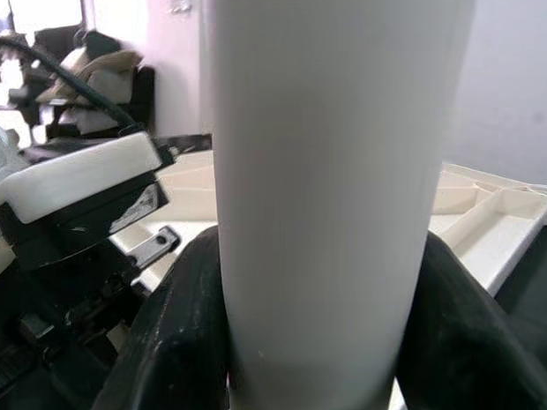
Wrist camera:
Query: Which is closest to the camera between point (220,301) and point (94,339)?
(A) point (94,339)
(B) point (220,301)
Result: (B)
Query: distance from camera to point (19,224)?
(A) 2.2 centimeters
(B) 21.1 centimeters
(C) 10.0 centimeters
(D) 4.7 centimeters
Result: (C)
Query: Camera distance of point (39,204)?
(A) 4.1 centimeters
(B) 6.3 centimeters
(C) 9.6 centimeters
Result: (C)
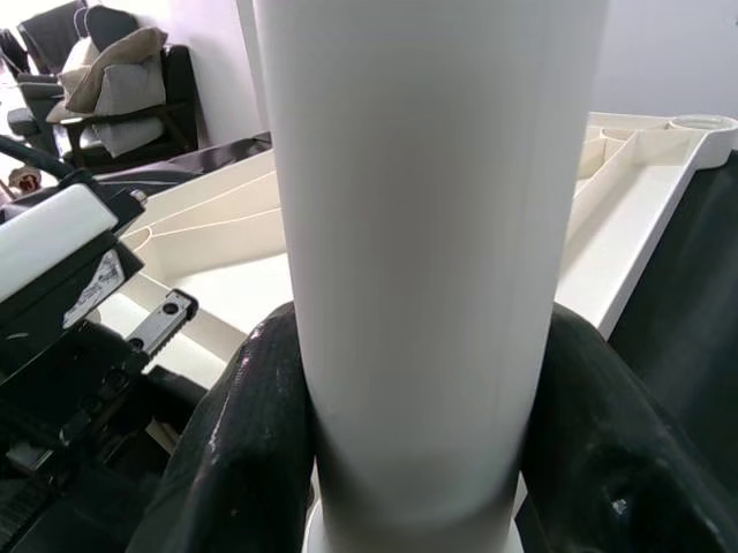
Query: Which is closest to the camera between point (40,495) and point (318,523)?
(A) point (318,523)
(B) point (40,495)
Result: (A)
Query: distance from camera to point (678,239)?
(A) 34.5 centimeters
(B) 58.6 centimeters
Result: (A)
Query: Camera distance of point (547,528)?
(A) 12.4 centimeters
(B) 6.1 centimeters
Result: (B)
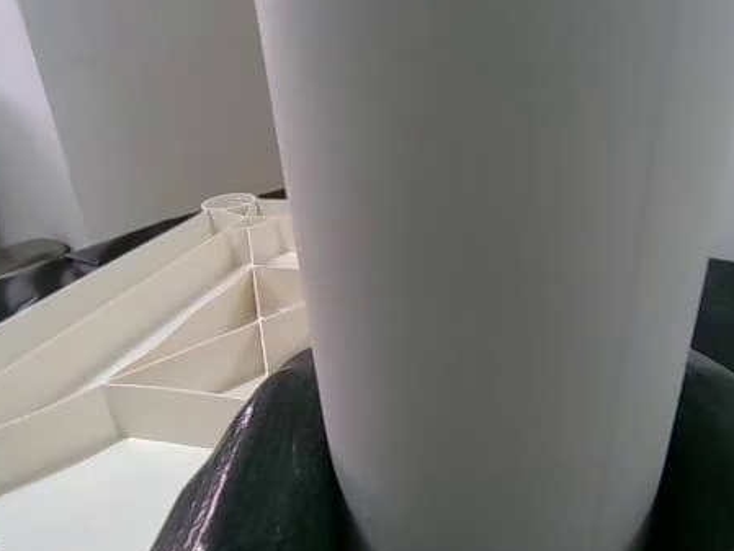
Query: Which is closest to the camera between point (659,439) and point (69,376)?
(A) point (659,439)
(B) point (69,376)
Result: (A)
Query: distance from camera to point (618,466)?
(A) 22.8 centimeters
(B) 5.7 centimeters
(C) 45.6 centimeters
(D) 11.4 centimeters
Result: (B)
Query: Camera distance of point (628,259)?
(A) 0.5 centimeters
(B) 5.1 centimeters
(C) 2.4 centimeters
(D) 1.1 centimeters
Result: (B)
